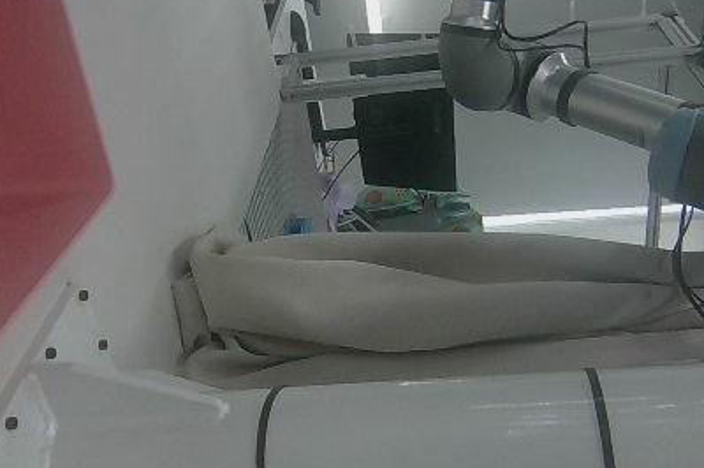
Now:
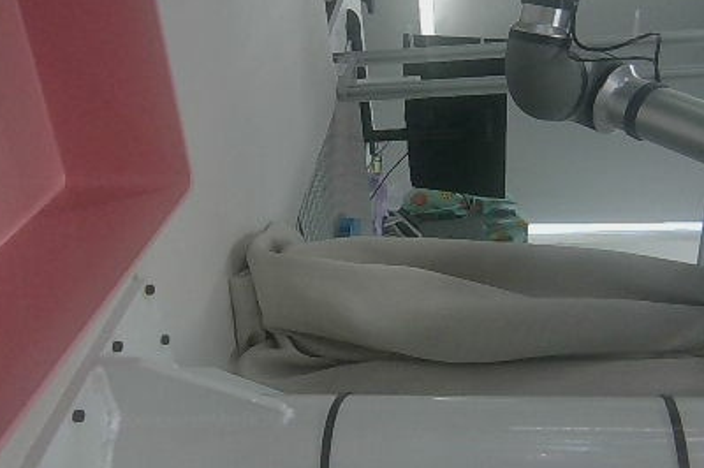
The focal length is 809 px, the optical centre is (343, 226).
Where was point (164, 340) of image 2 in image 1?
[102, 345]
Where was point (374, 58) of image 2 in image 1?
[318, 59]
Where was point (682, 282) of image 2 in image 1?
[617, 261]
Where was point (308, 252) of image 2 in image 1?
[251, 252]
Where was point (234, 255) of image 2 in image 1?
[177, 259]
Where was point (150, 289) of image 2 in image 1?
[84, 295]
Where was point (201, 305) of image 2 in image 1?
[142, 309]
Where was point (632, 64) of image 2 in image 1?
[562, 52]
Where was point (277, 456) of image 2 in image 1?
[214, 451]
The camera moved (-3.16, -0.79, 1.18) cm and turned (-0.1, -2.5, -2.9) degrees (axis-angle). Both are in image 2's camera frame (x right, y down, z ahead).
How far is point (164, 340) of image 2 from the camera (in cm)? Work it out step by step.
Same point in image 1: (102, 345)
Lens distortion: small
With the camera's turn undone = (102, 345) rotated by (0.1, 2.5, 2.9) degrees = (134, 331)
Disparity in x = 134 - 164 = -30 px
Pixels from centre = 134 - 343 = -209 px
Depth = (focal length * move right - pixels from centre * move ahead) / disparity = (809 * (-3.16) - (-209) * 1.18) / (-30) = (-2556.44 - (-246.62)) / (-30) = -2309.82 / (-30) = 77.0 cm
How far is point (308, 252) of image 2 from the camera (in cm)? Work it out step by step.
Same point in image 1: (251, 252)
Lens distortion: small
With the camera's turn undone = (251, 252) rotated by (0.1, 2.5, 2.9) degrees = (285, 247)
Disparity in x = 285 - 308 = -23 px
Pixels from centre = 285 - 343 = -58 px
Depth = (focal length * move right - pixels from centre * move ahead) / disparity = (809 * (-3.16) - (-58) * 1.18) / (-23) = (-2556.44 - (-68.44)) / (-23) = -2488 / (-23) = 108.2 cm
